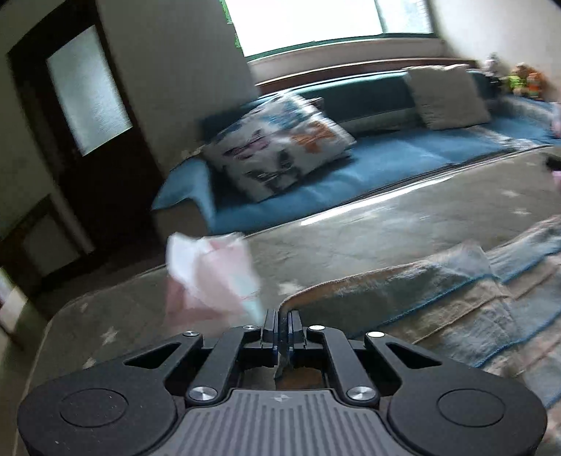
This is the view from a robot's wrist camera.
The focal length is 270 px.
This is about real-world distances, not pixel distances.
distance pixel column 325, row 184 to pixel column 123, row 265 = 1.49 meters
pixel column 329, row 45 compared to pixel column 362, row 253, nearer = pixel column 362, row 253
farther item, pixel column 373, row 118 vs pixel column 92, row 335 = pixel column 373, row 118
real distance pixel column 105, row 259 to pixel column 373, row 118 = 2.27 meters
